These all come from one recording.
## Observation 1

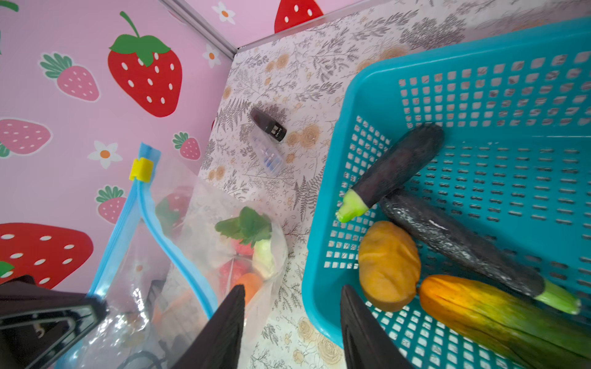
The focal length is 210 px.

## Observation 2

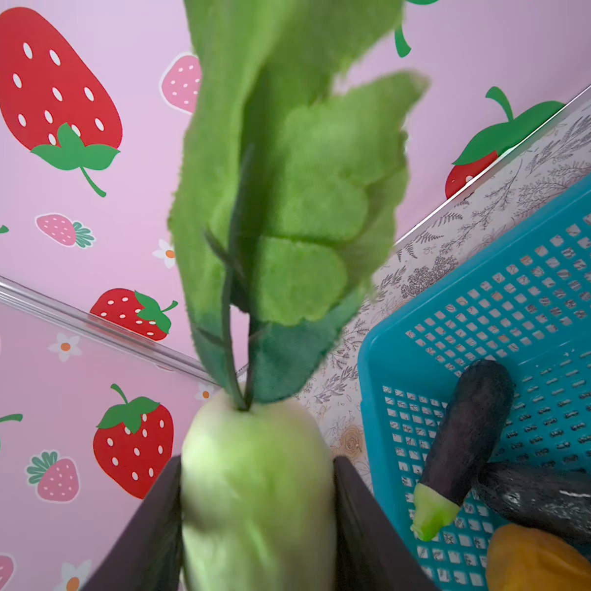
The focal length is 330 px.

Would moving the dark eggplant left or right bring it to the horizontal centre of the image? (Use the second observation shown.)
Left
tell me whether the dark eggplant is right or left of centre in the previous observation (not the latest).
Right
